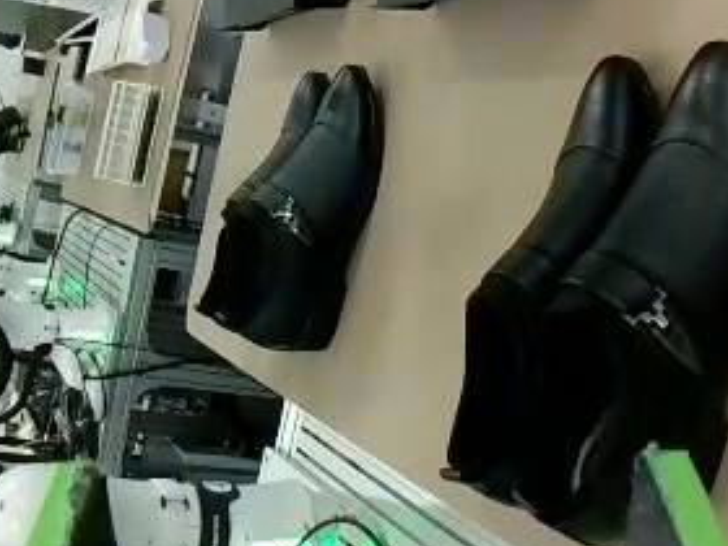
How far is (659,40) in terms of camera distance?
0.563 meters

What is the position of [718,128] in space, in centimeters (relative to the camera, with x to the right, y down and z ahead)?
(18.5, -7.3, 46.4)

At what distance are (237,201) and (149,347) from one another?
135.6cm

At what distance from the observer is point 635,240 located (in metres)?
0.463

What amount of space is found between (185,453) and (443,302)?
194.2 centimetres

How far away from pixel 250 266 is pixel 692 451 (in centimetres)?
51.2

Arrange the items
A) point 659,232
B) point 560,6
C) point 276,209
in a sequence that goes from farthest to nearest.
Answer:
point 276,209, point 560,6, point 659,232

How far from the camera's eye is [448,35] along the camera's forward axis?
0.781 meters

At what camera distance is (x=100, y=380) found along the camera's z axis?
210.4 cm

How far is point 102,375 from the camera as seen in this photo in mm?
2087

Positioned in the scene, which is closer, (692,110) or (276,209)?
(692,110)

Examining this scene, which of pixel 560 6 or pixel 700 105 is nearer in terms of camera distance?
pixel 700 105

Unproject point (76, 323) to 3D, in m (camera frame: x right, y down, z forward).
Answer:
(-0.685, 0.125, 2.187)

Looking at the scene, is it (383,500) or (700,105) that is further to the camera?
(383,500)

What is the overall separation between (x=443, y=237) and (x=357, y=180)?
0.132m

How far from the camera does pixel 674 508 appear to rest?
0.119 metres

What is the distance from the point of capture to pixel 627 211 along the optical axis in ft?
1.570

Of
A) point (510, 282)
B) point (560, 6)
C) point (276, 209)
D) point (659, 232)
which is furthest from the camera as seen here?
point (276, 209)

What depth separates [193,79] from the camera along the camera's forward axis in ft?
6.745

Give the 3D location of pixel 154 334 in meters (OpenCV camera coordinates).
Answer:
(-0.492, 0.146, 2.187)

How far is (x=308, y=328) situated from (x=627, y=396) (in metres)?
0.452

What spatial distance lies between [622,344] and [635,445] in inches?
2.02

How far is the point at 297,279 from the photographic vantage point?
2.748ft
